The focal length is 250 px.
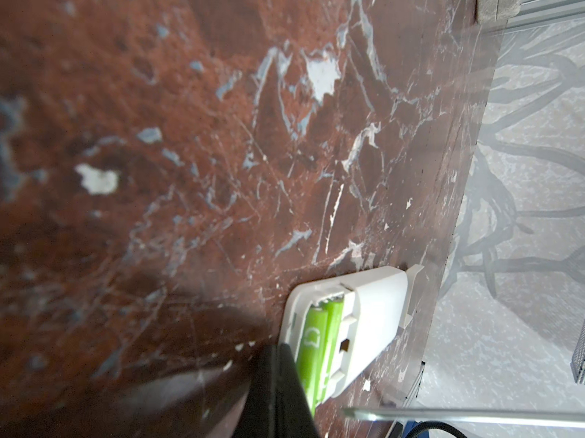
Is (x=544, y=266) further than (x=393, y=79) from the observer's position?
Yes

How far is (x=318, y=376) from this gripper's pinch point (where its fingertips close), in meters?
0.020

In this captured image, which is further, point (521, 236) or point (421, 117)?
point (521, 236)

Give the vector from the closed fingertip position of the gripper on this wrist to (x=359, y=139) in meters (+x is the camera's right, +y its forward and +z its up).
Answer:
(0.039, 0.028, 0.087)

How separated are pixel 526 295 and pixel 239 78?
0.673 m

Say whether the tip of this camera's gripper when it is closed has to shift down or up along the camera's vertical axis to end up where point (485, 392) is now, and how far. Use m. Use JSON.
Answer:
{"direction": "down", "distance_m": 0.286}

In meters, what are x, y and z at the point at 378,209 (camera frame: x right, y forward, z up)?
(0.054, 0.162, 0.006)

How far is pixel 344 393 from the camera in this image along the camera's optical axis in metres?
0.182

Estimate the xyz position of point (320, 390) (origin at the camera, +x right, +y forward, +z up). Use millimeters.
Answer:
(11, 105, -67)

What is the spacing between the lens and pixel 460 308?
22.46 inches

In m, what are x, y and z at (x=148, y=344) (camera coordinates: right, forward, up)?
(-0.035, 0.057, -0.028)

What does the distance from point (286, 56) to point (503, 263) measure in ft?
2.114

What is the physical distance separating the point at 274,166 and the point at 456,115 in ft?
1.040

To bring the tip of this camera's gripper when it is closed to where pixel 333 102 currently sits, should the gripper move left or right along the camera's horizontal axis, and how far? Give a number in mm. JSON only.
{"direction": "right", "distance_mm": 23}

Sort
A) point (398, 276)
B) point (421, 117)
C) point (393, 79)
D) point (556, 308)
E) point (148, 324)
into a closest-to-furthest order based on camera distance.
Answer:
1. point (148, 324)
2. point (393, 79)
3. point (398, 276)
4. point (421, 117)
5. point (556, 308)

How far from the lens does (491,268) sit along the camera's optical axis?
544 millimetres

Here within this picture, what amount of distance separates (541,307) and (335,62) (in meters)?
0.647

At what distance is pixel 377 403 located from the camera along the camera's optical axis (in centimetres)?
27.9

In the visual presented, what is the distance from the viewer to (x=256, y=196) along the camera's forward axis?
76 millimetres

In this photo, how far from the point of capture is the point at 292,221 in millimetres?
92

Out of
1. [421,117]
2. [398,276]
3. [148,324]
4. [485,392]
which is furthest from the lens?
[485,392]

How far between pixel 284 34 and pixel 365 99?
2.35 inches

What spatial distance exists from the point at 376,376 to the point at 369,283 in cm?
16.7

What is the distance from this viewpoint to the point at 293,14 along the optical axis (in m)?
0.072

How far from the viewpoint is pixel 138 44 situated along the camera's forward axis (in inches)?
1.74

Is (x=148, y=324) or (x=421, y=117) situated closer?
(x=148, y=324)

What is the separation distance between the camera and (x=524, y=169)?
525 mm
